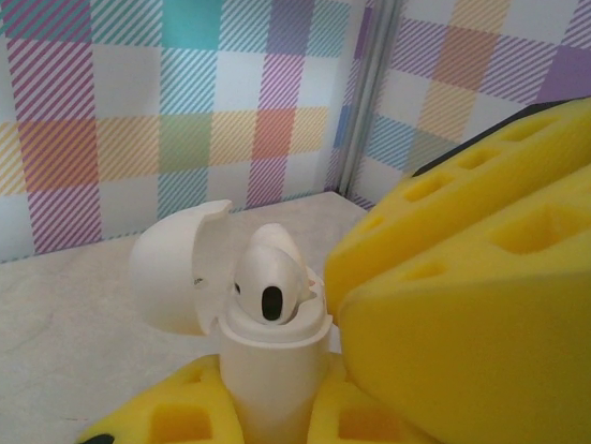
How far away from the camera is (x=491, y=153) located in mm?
86

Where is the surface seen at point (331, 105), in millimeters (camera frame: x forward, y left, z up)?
(816, -69, 223)

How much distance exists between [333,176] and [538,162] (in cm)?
84.8

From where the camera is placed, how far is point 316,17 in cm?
69.6

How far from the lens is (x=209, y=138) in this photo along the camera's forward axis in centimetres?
64.9

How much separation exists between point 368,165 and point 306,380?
0.850m

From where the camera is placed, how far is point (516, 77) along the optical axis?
0.666m

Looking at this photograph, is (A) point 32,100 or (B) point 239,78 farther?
(B) point 239,78

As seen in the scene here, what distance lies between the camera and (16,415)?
0.329m

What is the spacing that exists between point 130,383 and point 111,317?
9.5 cm

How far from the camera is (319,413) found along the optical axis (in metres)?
0.065

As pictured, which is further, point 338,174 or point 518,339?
point 338,174

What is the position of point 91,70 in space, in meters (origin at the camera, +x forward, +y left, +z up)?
(0.488, 0.243, 0.181)

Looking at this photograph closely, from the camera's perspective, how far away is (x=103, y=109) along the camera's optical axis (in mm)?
516

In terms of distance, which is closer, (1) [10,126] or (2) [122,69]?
(1) [10,126]

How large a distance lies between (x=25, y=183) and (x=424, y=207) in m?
0.540

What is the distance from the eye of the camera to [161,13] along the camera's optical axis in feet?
1.695

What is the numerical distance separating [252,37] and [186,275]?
628 millimetres

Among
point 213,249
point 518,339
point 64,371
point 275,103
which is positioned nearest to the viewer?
point 518,339

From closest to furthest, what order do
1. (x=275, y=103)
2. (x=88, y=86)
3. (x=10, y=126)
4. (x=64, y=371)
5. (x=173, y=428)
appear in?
(x=173, y=428)
(x=64, y=371)
(x=10, y=126)
(x=88, y=86)
(x=275, y=103)

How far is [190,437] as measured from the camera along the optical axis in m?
0.068

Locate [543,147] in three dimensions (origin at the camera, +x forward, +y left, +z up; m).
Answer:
(0.077, -0.044, 0.013)

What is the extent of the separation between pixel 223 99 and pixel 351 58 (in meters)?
0.293
